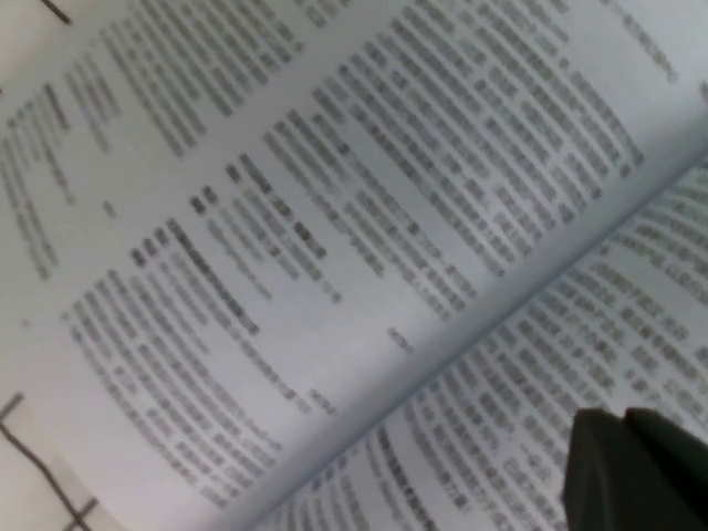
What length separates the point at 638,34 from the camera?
0.716 feet

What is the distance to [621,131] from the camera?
0.702ft

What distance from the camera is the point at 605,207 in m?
0.214

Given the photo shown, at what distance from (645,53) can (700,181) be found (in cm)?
4.6

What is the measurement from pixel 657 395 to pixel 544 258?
0.052 m

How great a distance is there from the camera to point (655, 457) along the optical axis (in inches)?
3.78

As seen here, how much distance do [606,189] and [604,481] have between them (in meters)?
0.141

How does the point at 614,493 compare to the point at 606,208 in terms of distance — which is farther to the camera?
the point at 606,208

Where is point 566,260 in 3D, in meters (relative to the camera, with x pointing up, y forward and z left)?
(0.006, 0.218, -0.070)

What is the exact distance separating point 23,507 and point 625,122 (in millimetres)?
248

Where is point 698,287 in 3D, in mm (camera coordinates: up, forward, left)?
(-2, 194, -99)

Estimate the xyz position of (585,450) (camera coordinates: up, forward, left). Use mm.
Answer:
(-27, 108, -37)

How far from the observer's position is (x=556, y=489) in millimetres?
194

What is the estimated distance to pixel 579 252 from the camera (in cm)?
21.7

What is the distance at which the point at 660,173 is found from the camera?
21.3cm

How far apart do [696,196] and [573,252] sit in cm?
3.9

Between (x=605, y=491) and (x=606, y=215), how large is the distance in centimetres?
14.1

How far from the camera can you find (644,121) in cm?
21.3

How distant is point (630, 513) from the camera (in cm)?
8.1
